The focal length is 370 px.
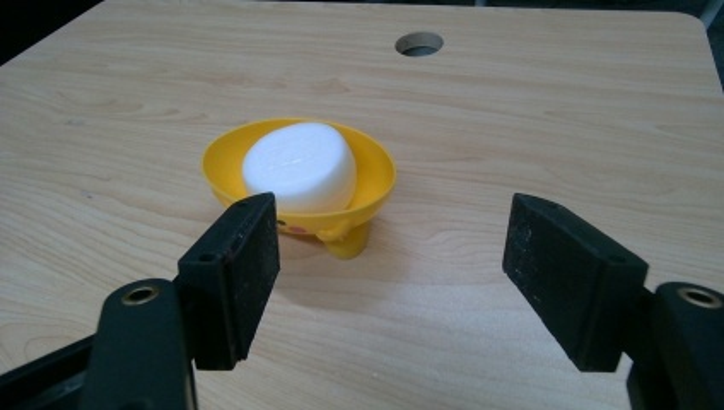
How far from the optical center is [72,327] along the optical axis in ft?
0.78

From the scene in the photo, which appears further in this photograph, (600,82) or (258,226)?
(600,82)

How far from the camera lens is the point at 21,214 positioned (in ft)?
1.02

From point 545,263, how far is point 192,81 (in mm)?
420

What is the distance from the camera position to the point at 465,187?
26.3cm

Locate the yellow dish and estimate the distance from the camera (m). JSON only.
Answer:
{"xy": [345, 229], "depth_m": 0.204}

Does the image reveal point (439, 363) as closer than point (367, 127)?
Yes

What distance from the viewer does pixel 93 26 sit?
0.54 m

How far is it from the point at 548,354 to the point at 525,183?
0.379 feet

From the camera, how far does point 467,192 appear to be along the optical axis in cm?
25.9

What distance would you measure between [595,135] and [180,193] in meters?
0.33

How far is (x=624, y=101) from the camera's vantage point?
11.57 inches

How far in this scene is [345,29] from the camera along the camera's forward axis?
0.43 m

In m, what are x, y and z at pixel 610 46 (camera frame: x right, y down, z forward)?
(0.230, -0.146, 0.340)

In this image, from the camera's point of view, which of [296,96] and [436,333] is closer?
[436,333]

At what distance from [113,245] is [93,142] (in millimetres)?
148

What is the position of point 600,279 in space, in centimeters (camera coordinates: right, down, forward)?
(4.5, 1.4, 7.0)

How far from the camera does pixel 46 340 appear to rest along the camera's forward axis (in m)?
0.23
